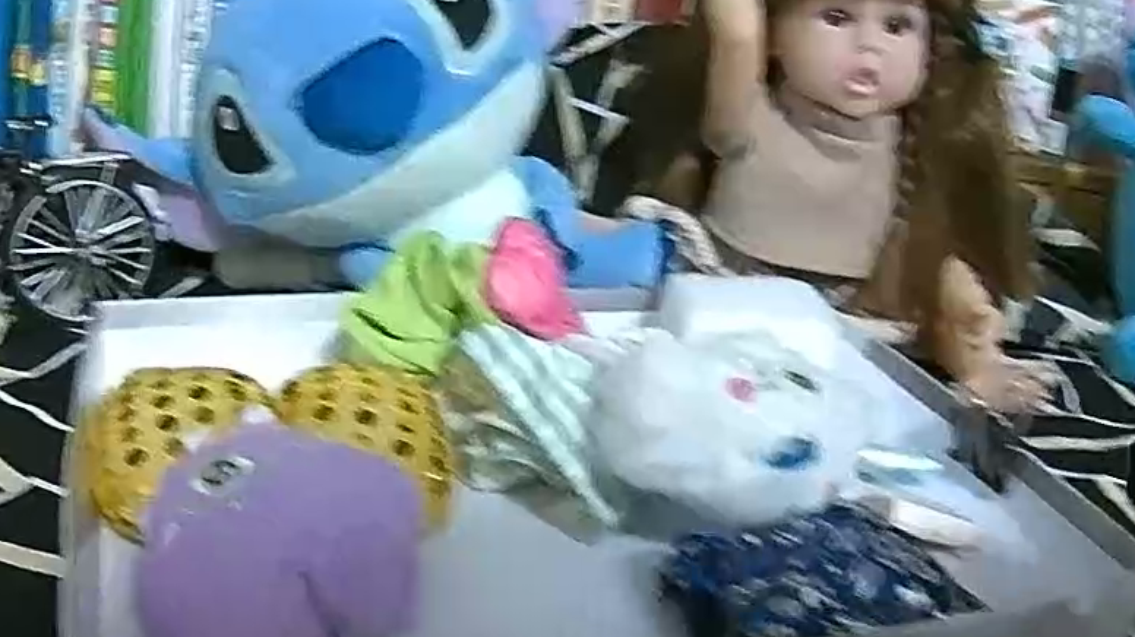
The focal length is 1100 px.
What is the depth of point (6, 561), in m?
0.285
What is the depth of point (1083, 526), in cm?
33.4
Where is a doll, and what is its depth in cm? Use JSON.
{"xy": [831, 113], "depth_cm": 47.0}
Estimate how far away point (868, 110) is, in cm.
46.2
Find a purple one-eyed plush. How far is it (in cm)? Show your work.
Location: (278, 535)
Opposite edges: (144, 541), (415, 578)
Size in pixels = √((415 - 144)² + (578 - 541)²) = 274 px
True size ≈ 7.1 cm
Distance = focal length × true size / size in pixels = 1100 × 7.1 / 274 = 28.5 cm
